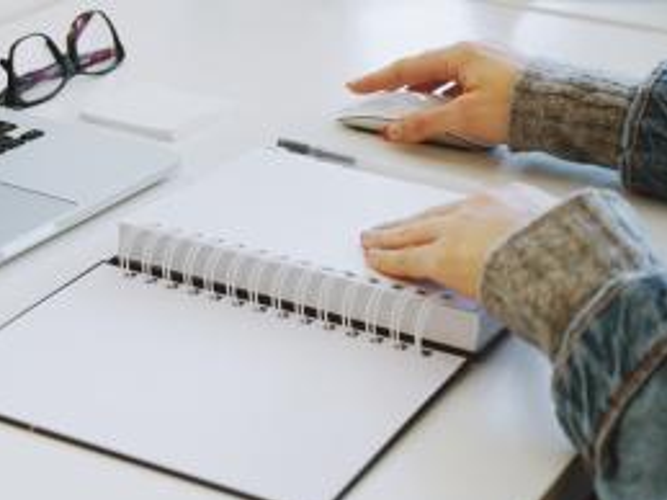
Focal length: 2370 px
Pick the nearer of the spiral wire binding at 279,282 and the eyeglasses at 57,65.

The spiral wire binding is closest.

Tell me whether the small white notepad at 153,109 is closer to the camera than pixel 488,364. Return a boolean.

false

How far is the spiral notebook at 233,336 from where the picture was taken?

Roughly 119.6 centimeters from the viewpoint.

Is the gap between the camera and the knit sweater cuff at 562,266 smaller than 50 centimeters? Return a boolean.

false

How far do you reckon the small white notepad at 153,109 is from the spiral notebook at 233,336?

Roughly 32.5 centimeters in a straight line.

